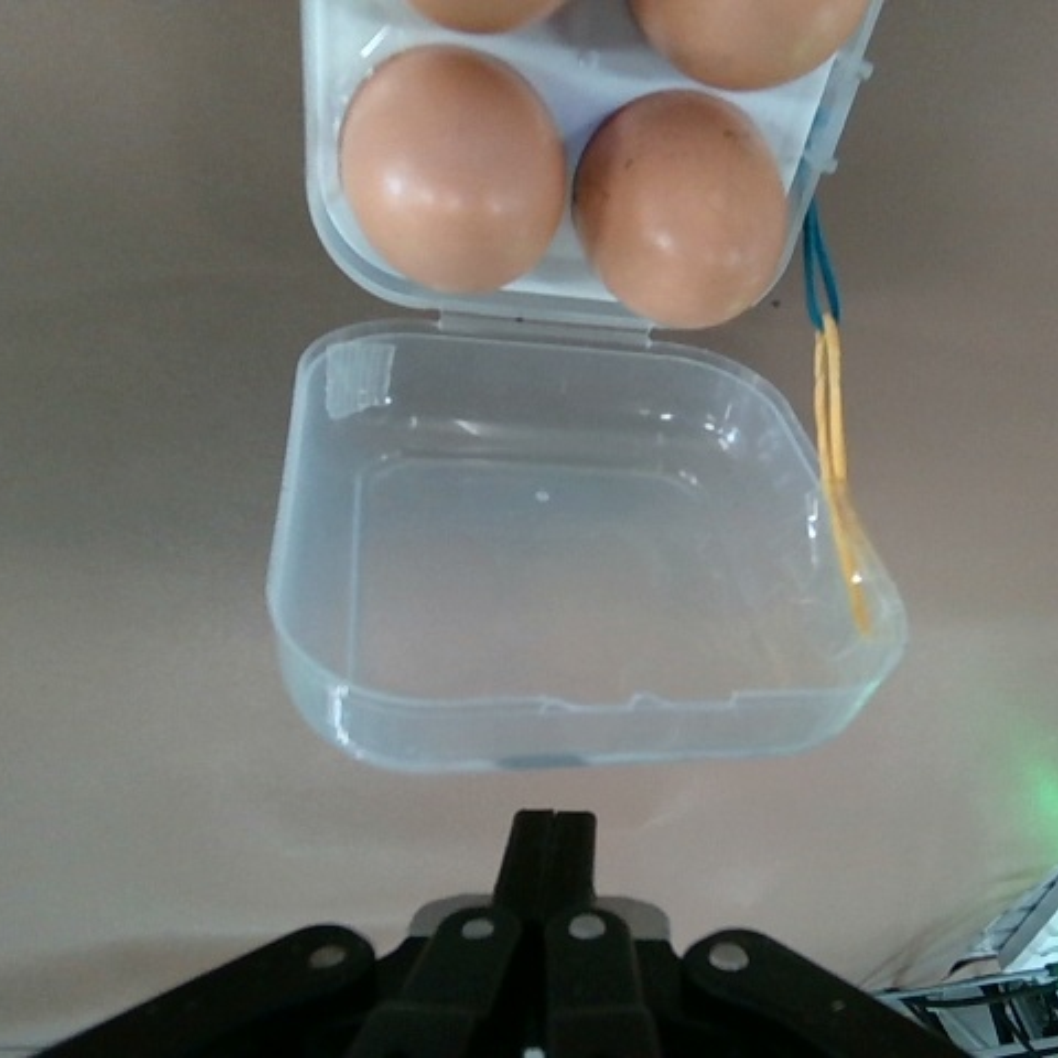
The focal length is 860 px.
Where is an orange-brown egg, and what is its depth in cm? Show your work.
Location: (724, 42)
Opposite edges: (653, 45), (840, 45)
Size in the image = 840 − 653 = 187 px
True size ≈ 3.1 cm
Distance = focal length × true size ÷ size in the image = 860 × 3.1 ÷ 187 = 14.3 cm
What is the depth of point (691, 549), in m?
0.20
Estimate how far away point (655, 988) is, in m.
0.11
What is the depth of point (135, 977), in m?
0.45
